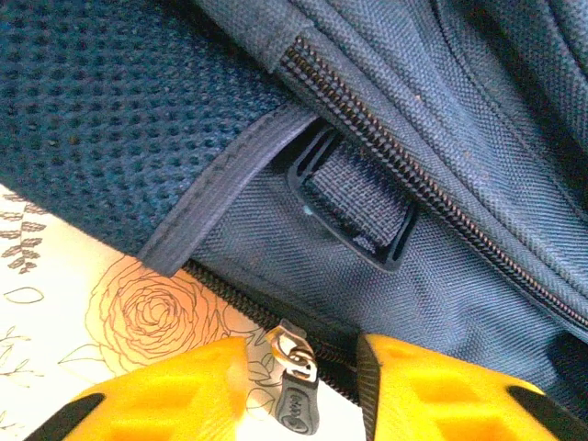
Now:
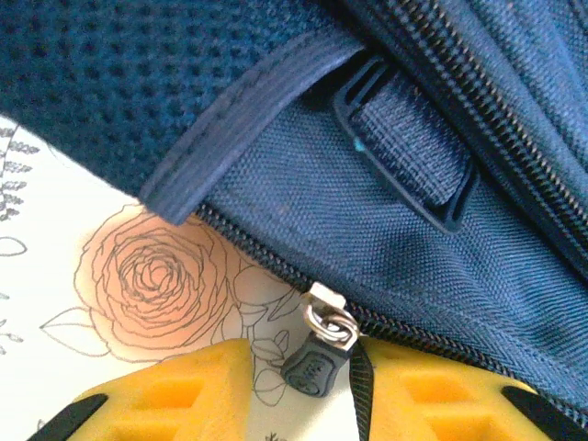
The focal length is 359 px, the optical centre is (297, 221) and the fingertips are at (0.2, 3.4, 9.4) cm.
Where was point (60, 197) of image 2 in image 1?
[70, 249]
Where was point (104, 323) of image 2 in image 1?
[112, 357]
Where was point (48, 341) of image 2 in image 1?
[65, 374]
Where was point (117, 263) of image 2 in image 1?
[121, 303]
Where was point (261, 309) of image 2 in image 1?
[248, 335]
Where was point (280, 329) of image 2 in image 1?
[266, 352]
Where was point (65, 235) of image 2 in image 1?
[76, 282]
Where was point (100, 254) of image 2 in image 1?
[106, 296]
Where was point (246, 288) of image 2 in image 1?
[234, 318]
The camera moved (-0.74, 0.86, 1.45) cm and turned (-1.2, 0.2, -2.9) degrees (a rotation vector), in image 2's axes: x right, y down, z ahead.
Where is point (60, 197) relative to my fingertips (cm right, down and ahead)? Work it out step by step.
In image 1: (70, 249)
Lens distortion: small
Without the rotation = (70, 249) rotated by (1.2, -0.2, 2.9) degrees = (68, 230)
Shift in y = 230 − 197 = 33 px
Pixels from centre = 230 − 221 = 9 px
Depth = (focal length × move down − pixels from centre × move ahead) / shift = (359 × 0.86 − 9 × 1.45) / 33 = (308.74 − 13.05) / 33 = 295.69 / 33 = 9.0 cm
Right of the camera = (x − centre x) × depth / focal length = (60 − 297) × 9.0 / 359 = -5.9 cm
Down from the camera = (y − centre y) × depth / focal length = (197 − 221) × 9.0 / 359 = -0.6 cm
From the fingertips = (right, down, depth) − fingertips = (-5.9, -0.6, 9.0) − (0.2, 3.4, 9.4) = (-6.1, -4.0, -0.4) cm
Would closing now pinch that exact spot? no
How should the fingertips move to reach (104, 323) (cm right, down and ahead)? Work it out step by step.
In image 1: (112, 357)
Lens distortion: small
Without the rotation = (112, 357) rotated by (1.2, -0.2, 2.9) degrees = (105, 339)
Shift in y = 339 − 323 = 16 px
Pixels from centre = 339 − 221 = 118 px
Depth = (focal length × move down − pixels from centre × move ahead) / shift = (359 × 0.86 − 118 × 1.45) / 16 = (308.74 − 171.1) / 16 = 137.64 / 16 = 8.6 cm
Right of the camera = (x − centre x) × depth / focal length = (104 − 297) × 8.6 / 359 = -4.6 cm
Down from the camera = (y − centre y) × depth / focal length = (323 − 221) × 8.6 / 359 = 2.4 cm
From the fingertips = (right, down, depth) − fingertips = (-4.6, 2.4, 8.6) − (0.2, 3.4, 9.4) = (-4.8, -1.0, -0.8) cm
Would closing now pinch that exact spot? maybe
